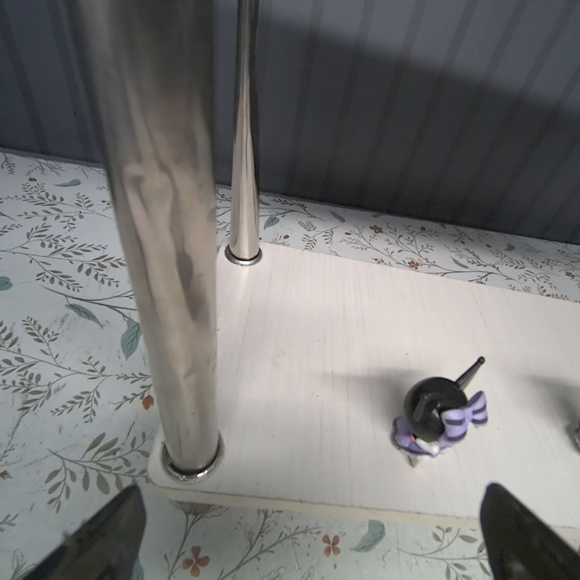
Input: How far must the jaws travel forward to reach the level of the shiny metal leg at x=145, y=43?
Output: Approximately 0.3 inches
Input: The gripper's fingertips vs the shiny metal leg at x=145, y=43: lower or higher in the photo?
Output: Lower
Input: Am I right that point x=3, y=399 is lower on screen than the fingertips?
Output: No
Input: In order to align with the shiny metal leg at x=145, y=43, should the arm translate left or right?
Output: Left
